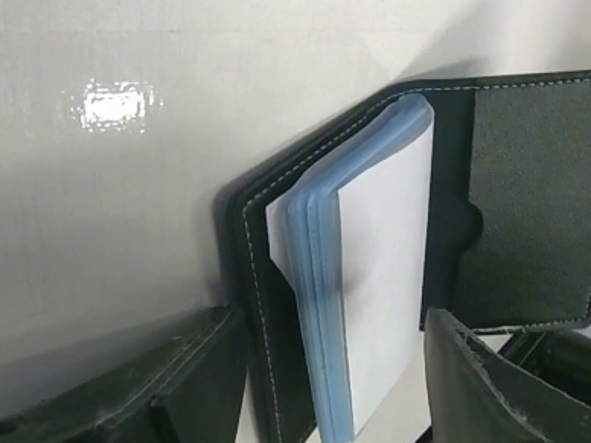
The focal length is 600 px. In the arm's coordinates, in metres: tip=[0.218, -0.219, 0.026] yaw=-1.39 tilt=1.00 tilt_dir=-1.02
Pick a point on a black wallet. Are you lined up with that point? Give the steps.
Black wallet: at (530, 148)
Spot straight below the gripper: (297, 295)
Offset right in the picture ≈ 0.093 m
Offset up in the picture ≈ 0.013 m
Picture right, in the arm's axes = (cos(yaw), sin(yaw)) = (cos(-1.39), sin(-1.39)) = (0.180, -0.984)
Picture up, in the arm's axes = (-sin(yaw), cos(yaw)) = (0.984, 0.180)
Move = offset right × picture right + offset up × picture up = 0.093 × (0.180, -0.984) + 0.013 × (0.984, 0.180) = (0.030, -0.089) m
Target = tip + move = (0.218, -0.219) + (0.030, -0.089) = (0.248, -0.308) m
Distance to move = √(0.030² + (-0.089)²) = 0.094 m
Lined up (within 0.02 m)? 0.094 ≥ 0.02, so no
